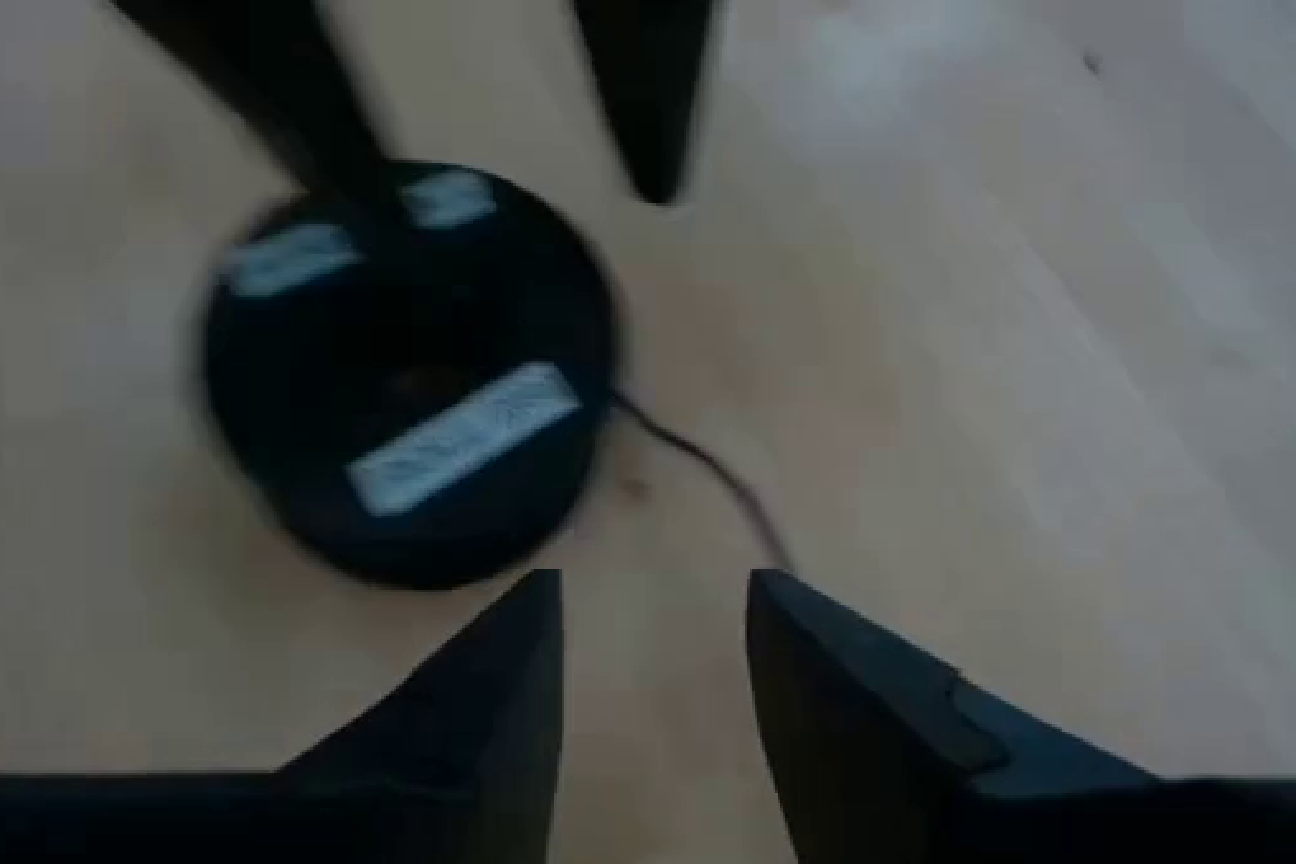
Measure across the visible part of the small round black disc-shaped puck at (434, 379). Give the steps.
Actual span ≈ 6.6 cm
Edges: (206, 317), (601, 424)
Apparent span = √((601 − 206)² + (424 − 317)²) = 409 px
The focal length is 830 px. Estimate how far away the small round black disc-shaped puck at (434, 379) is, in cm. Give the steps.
Distance = focal length × actual span ÷ apparent span = 830 × 6.6 ÷ 409 = 13.4 cm
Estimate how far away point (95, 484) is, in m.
0.154
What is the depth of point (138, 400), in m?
0.161
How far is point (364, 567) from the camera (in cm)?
13.9
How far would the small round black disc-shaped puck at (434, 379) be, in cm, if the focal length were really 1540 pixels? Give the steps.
Distance = focal length × actual span ÷ apparent span = 1540 × 6.6 ÷ 409 = 24.9 cm
